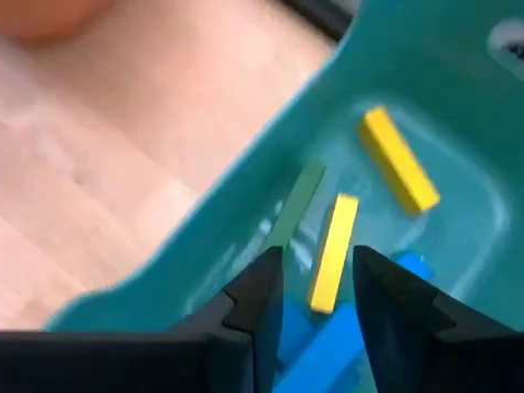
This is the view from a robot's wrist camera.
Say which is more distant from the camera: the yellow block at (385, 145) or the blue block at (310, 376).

The yellow block is the more distant one.

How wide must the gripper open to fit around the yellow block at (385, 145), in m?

0.023 metres, roughly.

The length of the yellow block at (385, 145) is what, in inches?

Approximately 3.0 inches.

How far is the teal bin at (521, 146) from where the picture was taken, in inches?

The teal bin at (521, 146) sits about 9.0 inches away.

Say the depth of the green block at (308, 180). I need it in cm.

I'd estimate 22.7 centimetres.

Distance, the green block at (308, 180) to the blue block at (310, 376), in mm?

115 millimetres or so.

